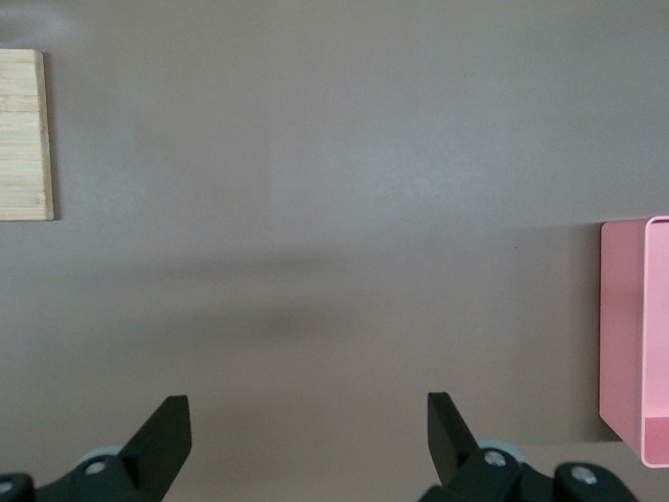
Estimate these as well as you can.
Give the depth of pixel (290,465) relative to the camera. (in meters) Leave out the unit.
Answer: 0.628
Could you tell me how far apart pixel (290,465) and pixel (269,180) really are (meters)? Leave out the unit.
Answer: 0.440
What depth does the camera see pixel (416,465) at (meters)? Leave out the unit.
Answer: 0.622
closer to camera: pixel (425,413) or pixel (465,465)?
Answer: pixel (465,465)
